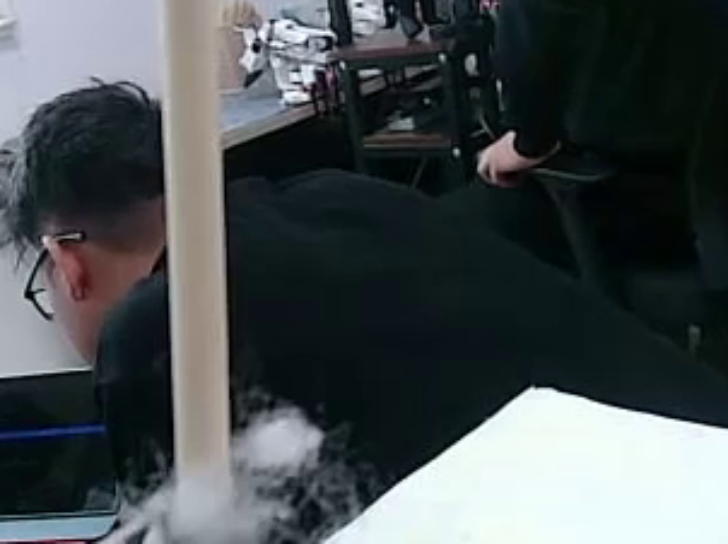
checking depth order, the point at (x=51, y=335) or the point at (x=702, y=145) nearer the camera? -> point at (x=702, y=145)
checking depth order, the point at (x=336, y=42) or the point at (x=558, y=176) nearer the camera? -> point at (x=558, y=176)
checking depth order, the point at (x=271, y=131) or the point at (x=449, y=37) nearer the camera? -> point at (x=449, y=37)
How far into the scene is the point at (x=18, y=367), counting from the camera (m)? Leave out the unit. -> 2.34
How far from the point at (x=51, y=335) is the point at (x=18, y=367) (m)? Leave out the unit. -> 0.11
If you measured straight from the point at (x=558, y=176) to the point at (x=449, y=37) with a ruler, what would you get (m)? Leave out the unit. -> 0.45
